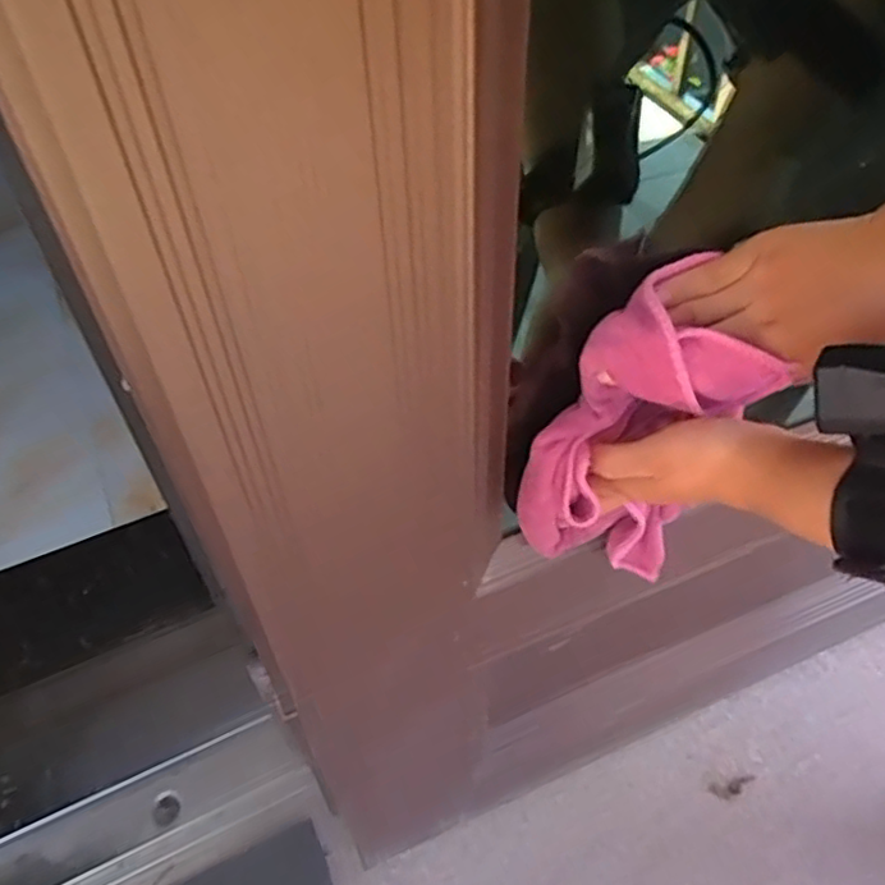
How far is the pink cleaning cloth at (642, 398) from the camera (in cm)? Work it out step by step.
Edges: (717, 253), (522, 534)
Physical size: about 17.2 cm
Apparent size = sqrt((717 - 522)^2 + (534 - 253)^2) = 342 px
Focal length: about 760 px
Distance = focal length * physical size / apparent size = 760 * 17.2 / 342 = 38.2 cm
